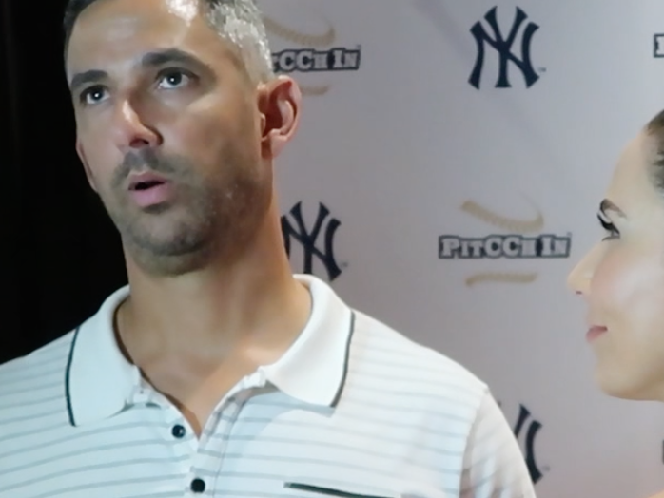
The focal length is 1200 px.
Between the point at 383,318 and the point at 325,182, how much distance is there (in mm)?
175

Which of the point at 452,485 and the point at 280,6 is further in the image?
the point at 280,6

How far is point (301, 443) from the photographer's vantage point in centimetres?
82

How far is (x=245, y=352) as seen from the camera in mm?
852

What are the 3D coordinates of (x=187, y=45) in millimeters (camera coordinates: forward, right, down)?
(831, -94, -133)

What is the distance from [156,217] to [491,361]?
0.68 metres

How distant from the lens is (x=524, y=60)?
4.67 ft

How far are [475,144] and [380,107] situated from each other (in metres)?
0.12

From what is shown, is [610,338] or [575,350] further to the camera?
[575,350]

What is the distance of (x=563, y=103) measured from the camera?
1.42 m

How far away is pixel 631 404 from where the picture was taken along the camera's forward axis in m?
1.37

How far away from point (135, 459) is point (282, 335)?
13 cm

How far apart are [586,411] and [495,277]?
19 centimetres

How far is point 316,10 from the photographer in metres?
1.47

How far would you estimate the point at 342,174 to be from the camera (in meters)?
1.42

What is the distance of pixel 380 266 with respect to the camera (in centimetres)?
144

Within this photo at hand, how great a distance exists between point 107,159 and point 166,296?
0.10 metres

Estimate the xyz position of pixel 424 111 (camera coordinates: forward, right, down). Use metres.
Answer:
(1.46, 0.11, -0.16)

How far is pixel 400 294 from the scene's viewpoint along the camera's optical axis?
1445 mm

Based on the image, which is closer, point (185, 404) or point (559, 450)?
point (185, 404)

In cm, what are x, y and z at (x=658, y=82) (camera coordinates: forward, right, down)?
(142, 39, -20)
